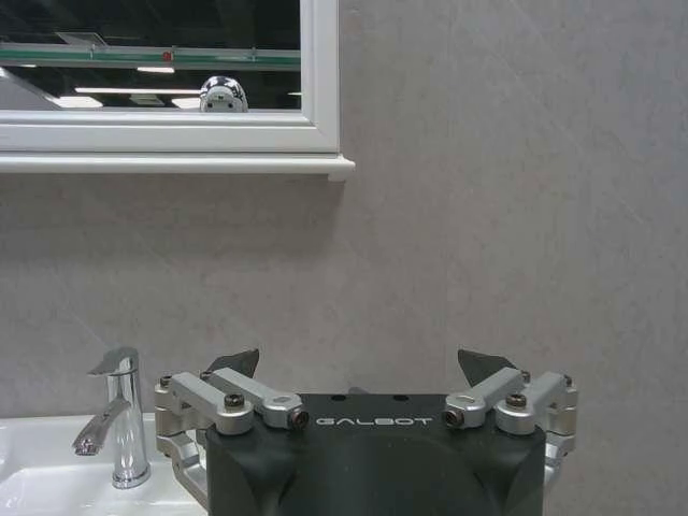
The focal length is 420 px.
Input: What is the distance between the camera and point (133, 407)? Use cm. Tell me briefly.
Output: Looking through the camera, point (133, 407) is about 58.2 centimetres away.
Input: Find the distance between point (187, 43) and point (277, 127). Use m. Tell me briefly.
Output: A string stretched from point (187, 43) to point (277, 127) would measure 0.171 metres.
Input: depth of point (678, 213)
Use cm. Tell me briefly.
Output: Point (678, 213) appears at a camera distance of 69.7 centimetres.
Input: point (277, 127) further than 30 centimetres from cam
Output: Yes
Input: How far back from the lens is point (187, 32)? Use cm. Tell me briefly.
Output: Along the camera's viewing axis, point (187, 32) is 54.9 centimetres out.
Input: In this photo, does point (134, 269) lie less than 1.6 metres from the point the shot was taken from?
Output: Yes
